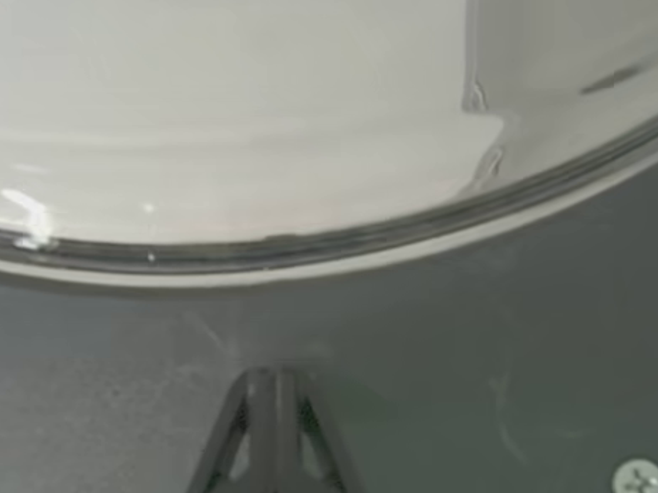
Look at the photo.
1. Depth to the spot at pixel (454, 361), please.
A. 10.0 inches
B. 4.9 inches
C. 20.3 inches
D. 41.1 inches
B.
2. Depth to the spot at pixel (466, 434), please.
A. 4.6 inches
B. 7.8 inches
A.
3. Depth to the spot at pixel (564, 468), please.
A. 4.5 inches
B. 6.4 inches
A.
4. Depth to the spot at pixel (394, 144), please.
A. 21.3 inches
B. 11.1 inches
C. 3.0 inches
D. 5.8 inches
D.
